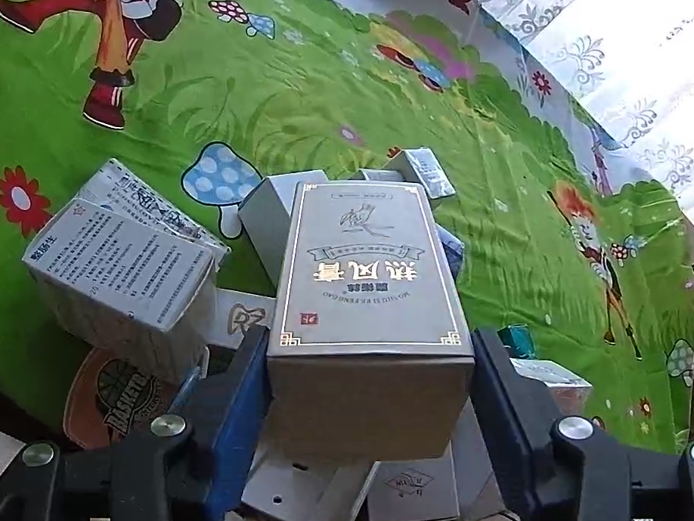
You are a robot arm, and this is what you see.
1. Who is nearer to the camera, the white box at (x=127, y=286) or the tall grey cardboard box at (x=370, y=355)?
the tall grey cardboard box
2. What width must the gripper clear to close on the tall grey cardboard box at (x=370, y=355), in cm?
4.9 centimetres
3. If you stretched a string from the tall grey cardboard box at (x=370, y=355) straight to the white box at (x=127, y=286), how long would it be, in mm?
88 millimetres
